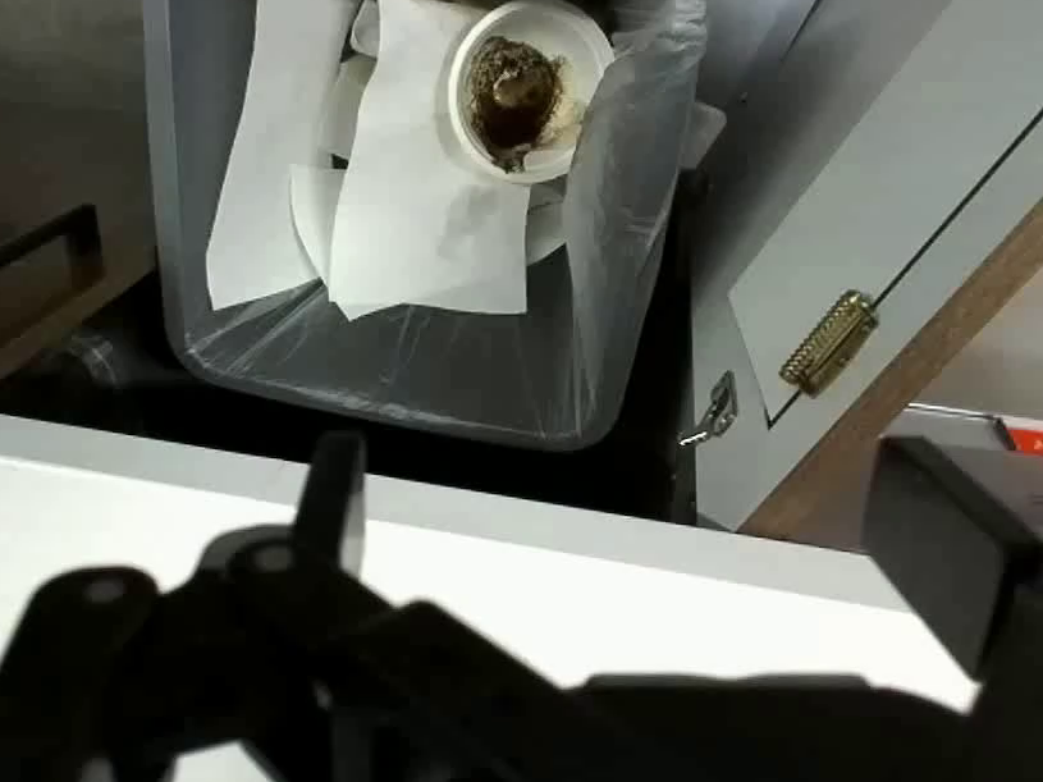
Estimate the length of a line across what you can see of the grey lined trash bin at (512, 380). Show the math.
True size: about 39.8 cm
Edges: (154, 184), (673, 184)
Size in the image = 673 - 154 = 519 px
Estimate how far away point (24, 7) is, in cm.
124.9
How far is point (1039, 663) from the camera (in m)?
0.090
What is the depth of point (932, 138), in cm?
45.6
